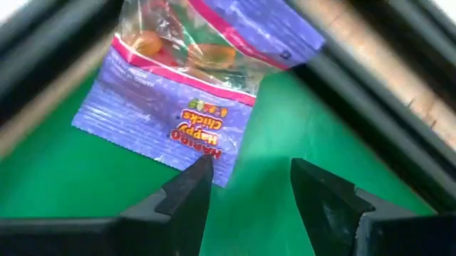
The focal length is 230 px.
Query: Find the distance between the purple candy packet at pixel (x=192, y=84) and the camera. Give it in mm. Just the number.
Result: 94
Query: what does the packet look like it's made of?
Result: it looks like thin, shiny plastic film.
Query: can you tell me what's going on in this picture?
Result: a shiny purple and clear packet with small orange-brown pieces inside lies on a green surface, with dark gripper fingers at the bottom and dark bars along the upper corners.
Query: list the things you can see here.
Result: a purple and clear packet, a green surface, two black gripper fingers and some dark bars.
Query: The purple candy packet at pixel (x=192, y=84): lateral and vertical shift needed to align the TCP in mm?
Result: left: 27, up: 39
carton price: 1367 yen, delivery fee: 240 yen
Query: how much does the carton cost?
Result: the carton costs 1367 yen.
